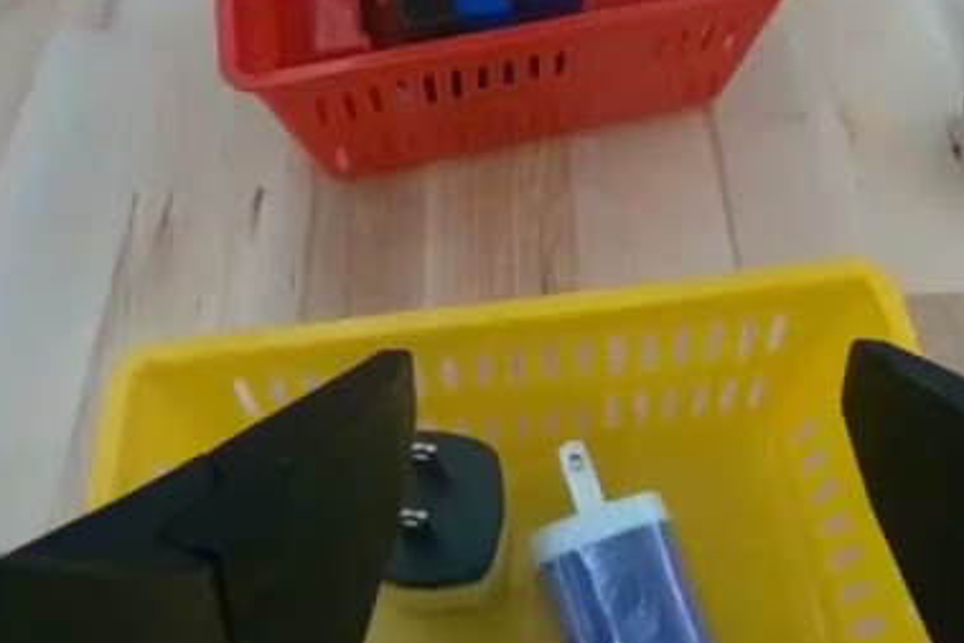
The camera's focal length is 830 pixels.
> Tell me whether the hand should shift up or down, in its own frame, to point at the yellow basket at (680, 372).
down
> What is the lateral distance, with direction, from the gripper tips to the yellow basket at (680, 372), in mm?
right by 15 mm
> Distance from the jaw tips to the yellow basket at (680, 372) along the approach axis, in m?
0.065 m
